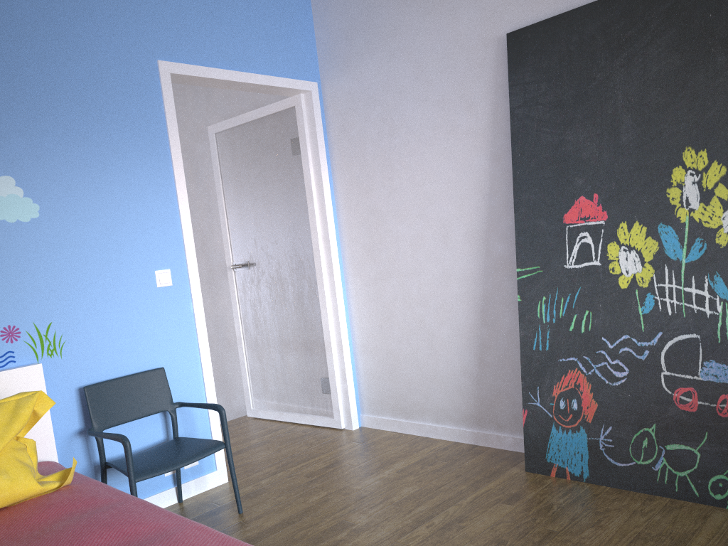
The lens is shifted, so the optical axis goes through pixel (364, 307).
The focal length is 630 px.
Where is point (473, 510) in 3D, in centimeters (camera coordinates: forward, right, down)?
(259, 45, 83)

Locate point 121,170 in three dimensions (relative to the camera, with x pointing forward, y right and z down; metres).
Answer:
(2.90, -1.12, -0.63)

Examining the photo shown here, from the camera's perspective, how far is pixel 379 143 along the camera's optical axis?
3.55 metres

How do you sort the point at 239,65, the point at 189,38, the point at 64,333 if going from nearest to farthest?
1. the point at 64,333
2. the point at 189,38
3. the point at 239,65

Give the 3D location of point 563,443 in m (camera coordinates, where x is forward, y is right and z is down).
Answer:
(2.79, 0.88, 0.60)

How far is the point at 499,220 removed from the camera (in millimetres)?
3088

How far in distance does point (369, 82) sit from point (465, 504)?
2.30 metres

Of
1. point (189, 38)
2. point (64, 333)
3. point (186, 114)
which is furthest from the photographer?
point (186, 114)

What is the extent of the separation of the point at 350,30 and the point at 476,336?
187 centimetres

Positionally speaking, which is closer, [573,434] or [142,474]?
[142,474]

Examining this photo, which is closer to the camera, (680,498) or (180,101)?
(680,498)

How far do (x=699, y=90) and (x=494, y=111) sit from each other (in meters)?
0.93

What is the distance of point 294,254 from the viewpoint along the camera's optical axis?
401 centimetres

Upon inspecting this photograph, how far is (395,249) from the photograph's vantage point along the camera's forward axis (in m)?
3.58

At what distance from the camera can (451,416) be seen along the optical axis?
348cm

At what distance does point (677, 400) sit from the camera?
2448mm

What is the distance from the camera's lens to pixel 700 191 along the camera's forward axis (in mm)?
2351

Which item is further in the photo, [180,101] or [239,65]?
[180,101]

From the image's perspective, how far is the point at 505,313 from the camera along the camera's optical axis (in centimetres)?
315

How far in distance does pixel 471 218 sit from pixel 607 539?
64.3 inches

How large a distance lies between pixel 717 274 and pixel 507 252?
38.7 inches

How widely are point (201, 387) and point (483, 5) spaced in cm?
231

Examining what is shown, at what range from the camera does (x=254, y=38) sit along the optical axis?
3.45 metres
